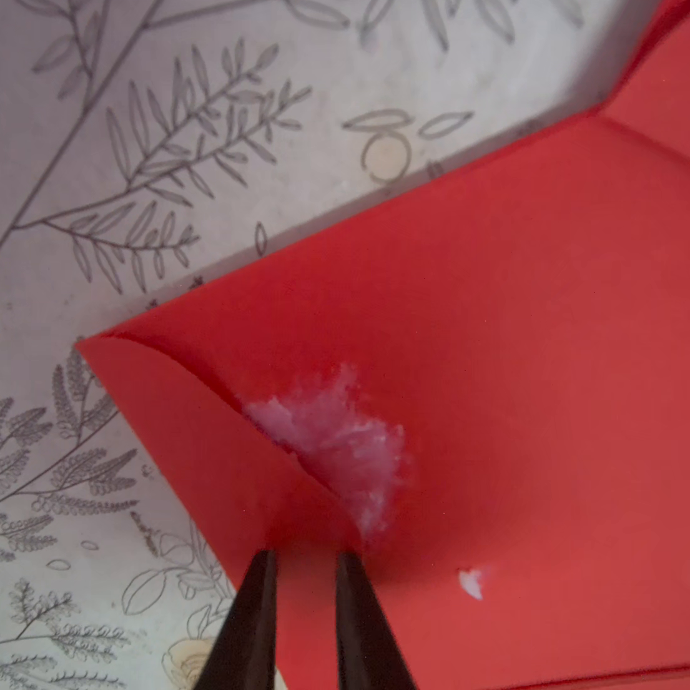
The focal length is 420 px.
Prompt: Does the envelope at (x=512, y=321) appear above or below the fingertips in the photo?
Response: above

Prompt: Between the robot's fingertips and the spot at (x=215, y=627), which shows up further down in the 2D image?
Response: the spot at (x=215, y=627)

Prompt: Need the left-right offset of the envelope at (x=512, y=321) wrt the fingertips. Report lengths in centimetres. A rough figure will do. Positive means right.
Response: +3

